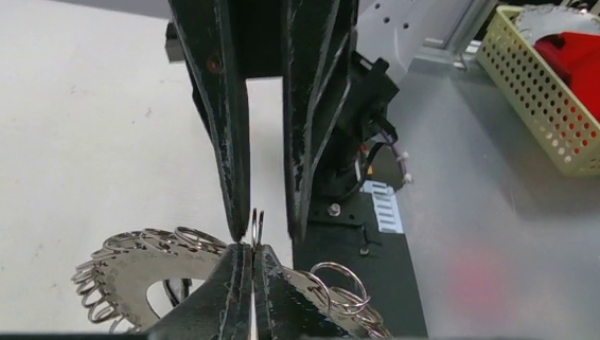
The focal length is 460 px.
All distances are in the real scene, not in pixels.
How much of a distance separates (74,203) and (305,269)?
234 mm

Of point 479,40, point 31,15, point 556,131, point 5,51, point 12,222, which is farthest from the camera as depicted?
point 479,40

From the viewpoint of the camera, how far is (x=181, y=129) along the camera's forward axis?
52.6cm

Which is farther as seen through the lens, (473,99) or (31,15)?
(473,99)

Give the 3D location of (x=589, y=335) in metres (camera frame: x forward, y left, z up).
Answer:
(0.497, -0.303, -0.174)

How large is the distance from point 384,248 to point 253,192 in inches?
5.94

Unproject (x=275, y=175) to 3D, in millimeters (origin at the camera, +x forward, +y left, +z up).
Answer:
(517, 29, -7)

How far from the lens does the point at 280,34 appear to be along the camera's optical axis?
14.5cm

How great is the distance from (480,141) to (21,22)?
2.085ft

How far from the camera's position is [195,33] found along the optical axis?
0.458 feet

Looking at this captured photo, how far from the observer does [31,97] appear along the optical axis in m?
0.494

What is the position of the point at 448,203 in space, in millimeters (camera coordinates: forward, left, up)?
(570, -178, -42)

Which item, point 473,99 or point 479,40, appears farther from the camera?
point 479,40

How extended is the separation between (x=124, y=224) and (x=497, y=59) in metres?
0.622

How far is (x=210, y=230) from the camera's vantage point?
1.470ft

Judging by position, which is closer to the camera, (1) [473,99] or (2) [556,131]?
(2) [556,131]

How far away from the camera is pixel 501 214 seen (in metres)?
0.583

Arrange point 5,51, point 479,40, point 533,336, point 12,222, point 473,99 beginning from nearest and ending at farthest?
point 12,222
point 533,336
point 5,51
point 473,99
point 479,40

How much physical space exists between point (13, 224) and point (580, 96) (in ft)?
2.346

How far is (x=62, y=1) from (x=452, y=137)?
0.601 meters

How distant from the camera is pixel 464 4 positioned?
0.745 metres

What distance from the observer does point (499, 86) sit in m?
0.762

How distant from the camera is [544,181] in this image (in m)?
0.650
